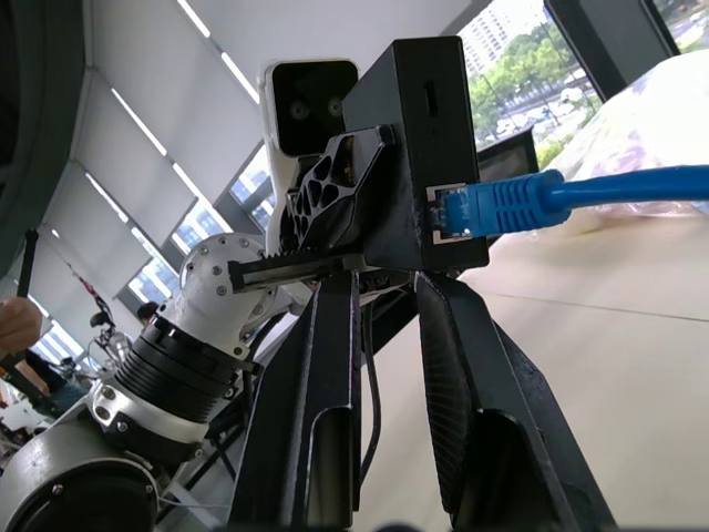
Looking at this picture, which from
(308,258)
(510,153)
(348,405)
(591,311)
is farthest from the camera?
(510,153)

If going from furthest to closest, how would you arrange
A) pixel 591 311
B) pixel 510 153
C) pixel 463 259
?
pixel 510 153 > pixel 591 311 > pixel 463 259

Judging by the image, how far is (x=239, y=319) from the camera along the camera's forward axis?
242 millimetres

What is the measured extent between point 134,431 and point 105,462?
1.8 centimetres

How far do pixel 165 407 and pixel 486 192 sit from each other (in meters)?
0.21

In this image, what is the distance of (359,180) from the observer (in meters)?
0.11

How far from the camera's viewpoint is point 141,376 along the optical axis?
22.7 cm

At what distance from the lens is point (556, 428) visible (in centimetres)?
6.1

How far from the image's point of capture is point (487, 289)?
0.54 meters

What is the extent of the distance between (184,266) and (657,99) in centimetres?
46.3

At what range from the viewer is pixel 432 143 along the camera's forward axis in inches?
3.69

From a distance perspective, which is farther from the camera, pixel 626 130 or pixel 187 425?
pixel 626 130

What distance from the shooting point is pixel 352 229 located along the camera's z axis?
0.379ft

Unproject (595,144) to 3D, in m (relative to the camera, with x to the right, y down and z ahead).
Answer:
(0.261, -0.128, 0.453)

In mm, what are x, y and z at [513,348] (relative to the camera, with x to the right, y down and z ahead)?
(27, 13, 71)

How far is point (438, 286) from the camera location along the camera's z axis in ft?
0.27

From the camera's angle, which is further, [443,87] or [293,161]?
[293,161]

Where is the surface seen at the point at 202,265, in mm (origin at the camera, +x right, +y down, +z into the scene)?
(-79, -1, 240)

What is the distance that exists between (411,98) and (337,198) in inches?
1.24

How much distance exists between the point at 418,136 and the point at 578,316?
0.34 metres

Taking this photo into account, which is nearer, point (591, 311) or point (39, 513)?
point (39, 513)

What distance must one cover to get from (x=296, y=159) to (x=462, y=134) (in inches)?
4.54

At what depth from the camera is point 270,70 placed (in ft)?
0.61
